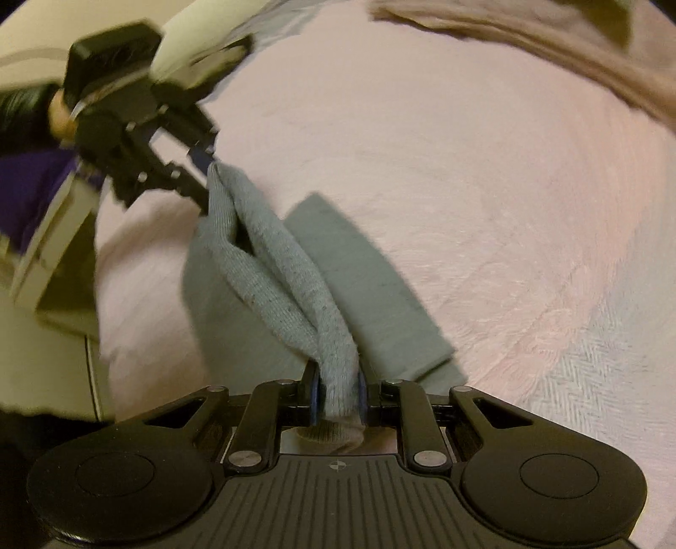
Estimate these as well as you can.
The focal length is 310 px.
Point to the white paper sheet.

No white paper sheet visible.

Give the pixel coordinates of a pink bed.

(x=465, y=169)

What depth would a depth sensor at the camera report for pixel (x=470, y=492)?

46 mm.

